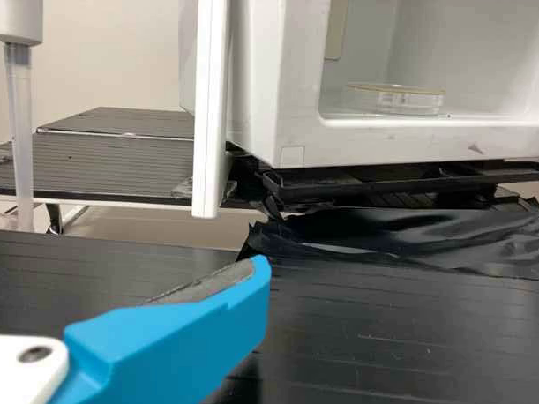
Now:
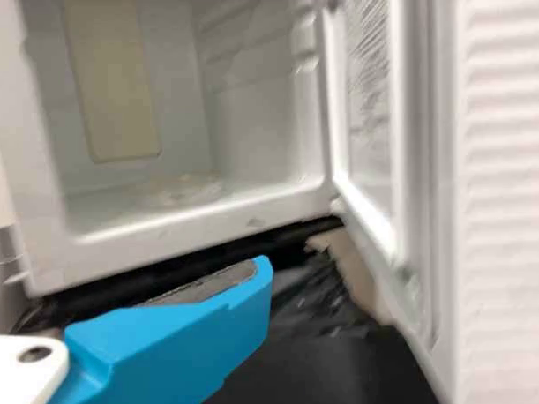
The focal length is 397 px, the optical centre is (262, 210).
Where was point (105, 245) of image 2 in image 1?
[342, 134]
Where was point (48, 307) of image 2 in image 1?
[266, 183]
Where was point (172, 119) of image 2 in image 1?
[360, 28]
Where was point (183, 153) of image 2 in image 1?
[361, 69]
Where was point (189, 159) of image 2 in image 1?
[364, 76]
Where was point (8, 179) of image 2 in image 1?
[286, 42]
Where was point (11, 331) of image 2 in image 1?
[224, 198]
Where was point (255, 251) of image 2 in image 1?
[452, 181]
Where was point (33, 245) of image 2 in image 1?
[287, 117]
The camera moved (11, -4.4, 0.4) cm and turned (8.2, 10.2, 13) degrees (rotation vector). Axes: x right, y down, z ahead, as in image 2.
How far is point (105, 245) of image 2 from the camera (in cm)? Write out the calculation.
Match in image 1: (342, 134)
Lens distortion: small
Corrected for the turn = (342, 134) rotated by (-8.2, -10.2, -13) degrees = (258, 185)
Parallax in x = 258 − 105 = 153 px
Pixels from centre = 258 − 262 = -4 px
Depth = (focal length × move right − pixels from centre × move ahead) ÷ parallax = (397 × 11 − (-4) × 0.4) ÷ 153 = (4367 − (-1.6)) ÷ 153 = 4368.6 ÷ 153 = 28.6 cm
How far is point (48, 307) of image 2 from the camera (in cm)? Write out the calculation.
Match in image 1: (266, 183)
Lens distortion: small
Corrected for the turn = (266, 183) rotated by (-8.2, -10.2, -13) degrees = (195, 248)
Parallax in x = 195 − 48 = 147 px
Pixels from centre = 195 − 262 = -67 px
Depth = (focal length × move right − pixels from centre × move ahead) ÷ parallax = (397 × 11 − (-67) × 0.4) ÷ 147 = (4367 − (-26.8)) ÷ 147 = 4393.8 ÷ 147 = 29.9 cm
